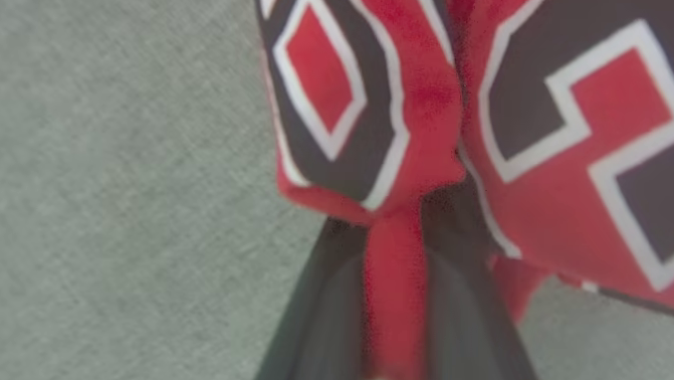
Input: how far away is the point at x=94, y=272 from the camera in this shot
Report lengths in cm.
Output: 15.4 cm
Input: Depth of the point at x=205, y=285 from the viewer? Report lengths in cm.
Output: 14.6 cm
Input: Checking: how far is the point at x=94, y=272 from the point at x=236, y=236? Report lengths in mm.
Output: 45 mm
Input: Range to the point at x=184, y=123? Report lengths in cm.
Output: 13.6 cm
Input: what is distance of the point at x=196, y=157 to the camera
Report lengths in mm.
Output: 137 mm
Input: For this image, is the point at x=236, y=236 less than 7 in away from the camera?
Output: Yes
